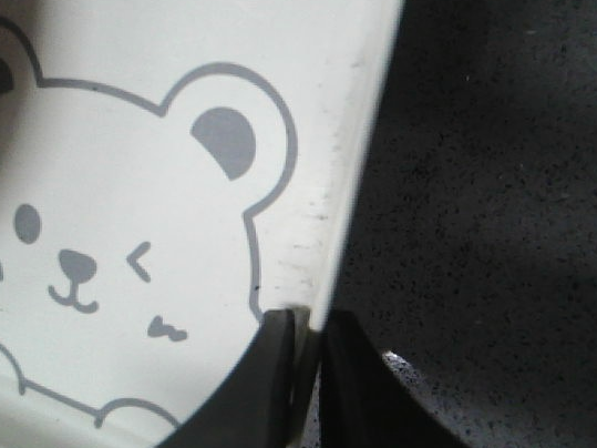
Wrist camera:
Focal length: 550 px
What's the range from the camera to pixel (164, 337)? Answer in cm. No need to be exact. 13
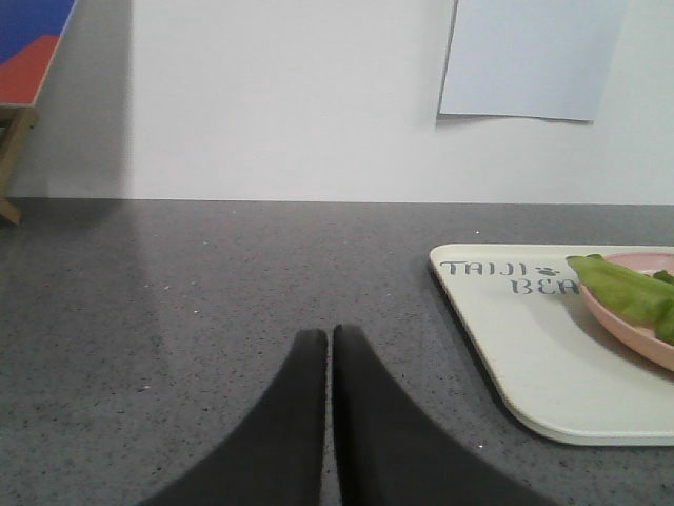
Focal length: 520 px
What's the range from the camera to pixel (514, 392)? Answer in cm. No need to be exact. 31
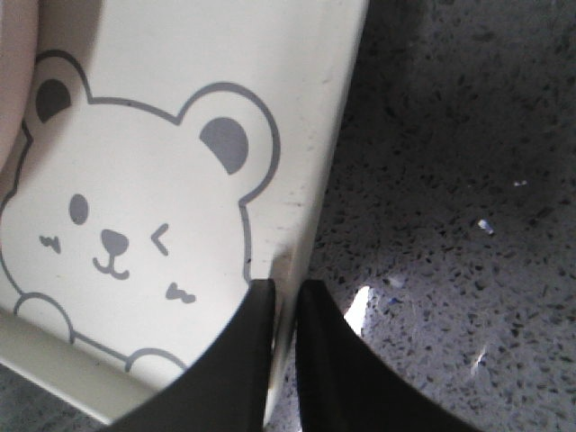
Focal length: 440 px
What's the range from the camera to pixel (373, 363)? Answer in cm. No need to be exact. 8
